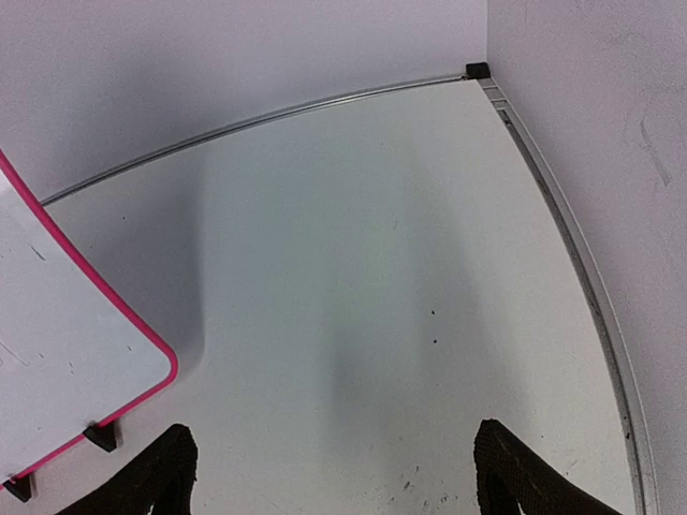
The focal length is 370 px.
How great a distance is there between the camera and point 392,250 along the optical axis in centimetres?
30.1

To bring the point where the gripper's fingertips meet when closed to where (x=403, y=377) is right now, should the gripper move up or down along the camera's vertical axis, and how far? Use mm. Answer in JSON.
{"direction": "down", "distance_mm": 31}

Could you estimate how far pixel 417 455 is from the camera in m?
0.216

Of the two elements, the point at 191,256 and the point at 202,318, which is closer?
the point at 202,318

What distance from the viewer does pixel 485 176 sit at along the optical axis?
31.8 cm

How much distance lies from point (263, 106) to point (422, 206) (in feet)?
0.946

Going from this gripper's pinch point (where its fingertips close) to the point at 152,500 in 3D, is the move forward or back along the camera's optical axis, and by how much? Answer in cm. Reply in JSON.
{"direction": "back", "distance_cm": 2.7}

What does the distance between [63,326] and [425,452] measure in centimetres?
25.6

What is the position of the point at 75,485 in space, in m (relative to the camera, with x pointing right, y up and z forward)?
(-0.250, -0.218, 0.247)

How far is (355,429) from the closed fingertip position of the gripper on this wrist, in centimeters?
15.5

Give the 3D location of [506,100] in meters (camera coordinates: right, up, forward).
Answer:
(0.201, 0.186, 0.376)

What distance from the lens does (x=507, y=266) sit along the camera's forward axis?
0.878 ft

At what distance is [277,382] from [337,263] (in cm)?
10.8

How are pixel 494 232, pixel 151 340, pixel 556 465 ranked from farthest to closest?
pixel 494 232 → pixel 151 340 → pixel 556 465

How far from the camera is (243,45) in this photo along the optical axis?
395 mm

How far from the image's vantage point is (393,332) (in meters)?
0.265

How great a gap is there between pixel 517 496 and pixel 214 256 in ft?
1.071

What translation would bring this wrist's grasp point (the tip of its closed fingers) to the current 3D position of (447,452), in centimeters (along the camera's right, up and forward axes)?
(7.1, -7.5, 11.8)

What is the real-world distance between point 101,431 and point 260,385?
0.155 metres

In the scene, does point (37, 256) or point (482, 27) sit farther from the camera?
point (482, 27)

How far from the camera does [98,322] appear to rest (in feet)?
0.695

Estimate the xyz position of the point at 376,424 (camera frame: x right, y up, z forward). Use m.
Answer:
(0.028, -0.112, 0.233)

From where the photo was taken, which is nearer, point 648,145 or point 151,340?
point 648,145

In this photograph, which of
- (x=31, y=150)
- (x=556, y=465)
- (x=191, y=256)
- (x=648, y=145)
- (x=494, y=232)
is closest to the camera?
(x=648, y=145)

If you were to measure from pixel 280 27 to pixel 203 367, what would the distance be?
38.1 cm

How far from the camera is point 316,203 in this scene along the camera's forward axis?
34.8cm

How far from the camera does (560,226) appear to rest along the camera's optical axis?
10.97 inches
